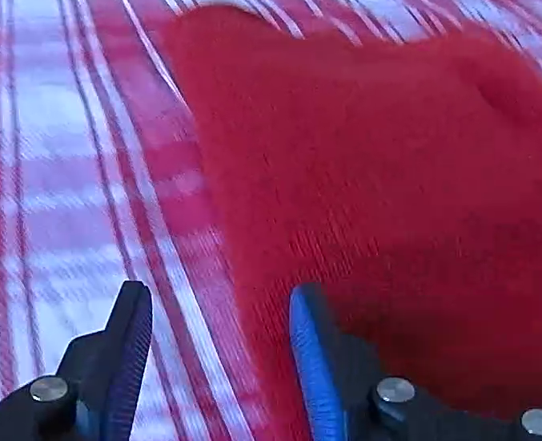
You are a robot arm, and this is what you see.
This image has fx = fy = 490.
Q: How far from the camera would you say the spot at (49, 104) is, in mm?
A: 271mm
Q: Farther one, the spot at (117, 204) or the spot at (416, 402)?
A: The spot at (117, 204)
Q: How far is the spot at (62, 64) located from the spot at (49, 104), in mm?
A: 50mm
